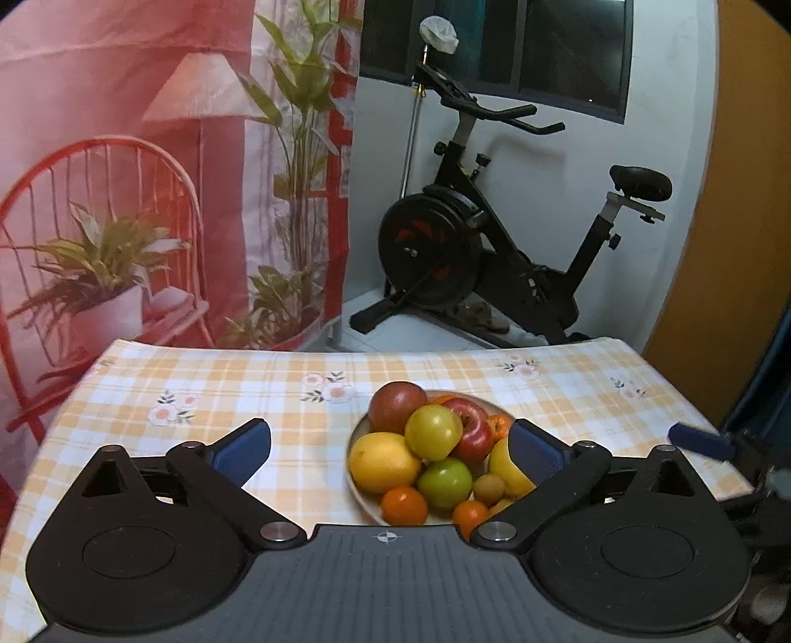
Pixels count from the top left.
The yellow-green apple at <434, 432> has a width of 0.044m.
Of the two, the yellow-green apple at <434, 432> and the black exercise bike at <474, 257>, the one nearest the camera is the yellow-green apple.
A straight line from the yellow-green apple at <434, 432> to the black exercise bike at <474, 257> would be 1.106m long.
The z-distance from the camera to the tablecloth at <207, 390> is 0.408m.
